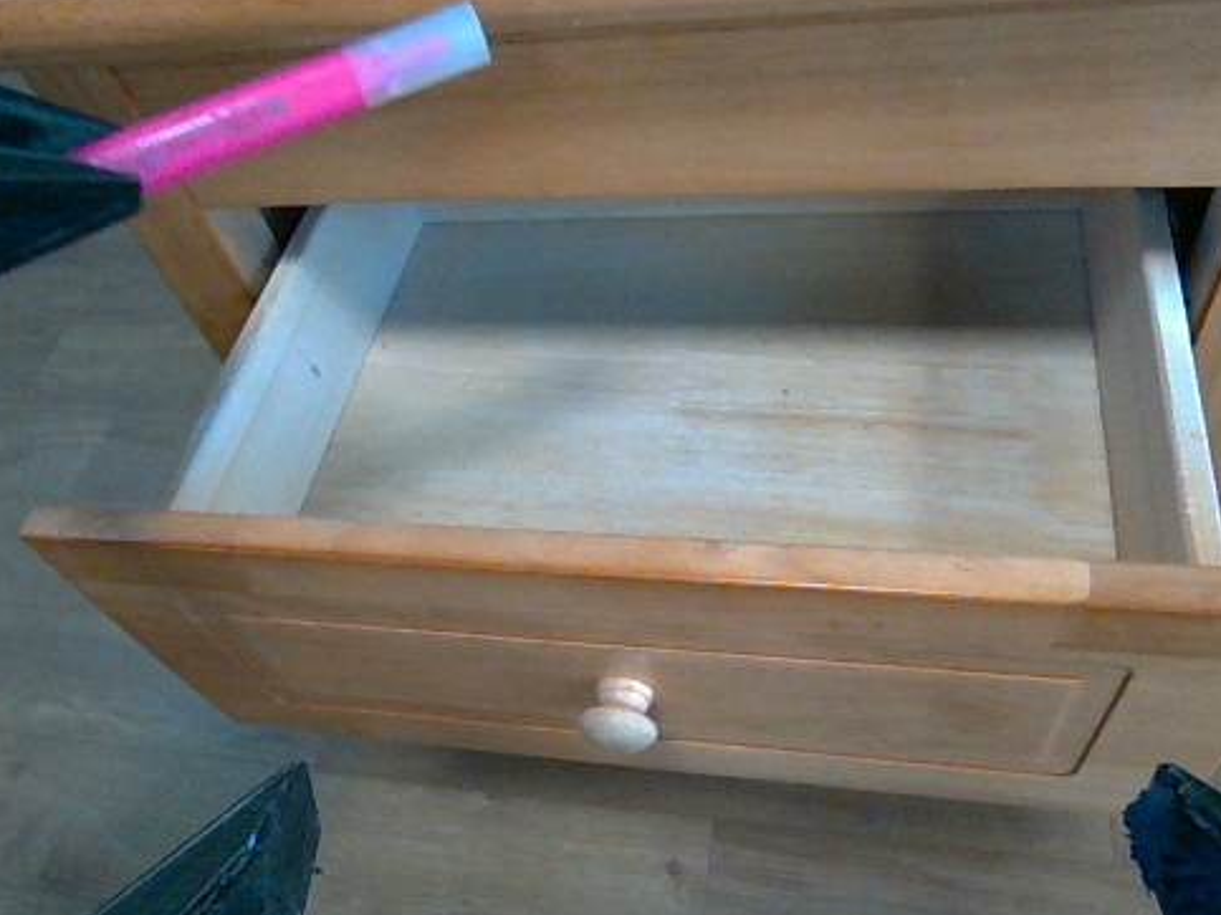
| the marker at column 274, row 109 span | 3.4 inches |
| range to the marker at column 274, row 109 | 8.5 inches |
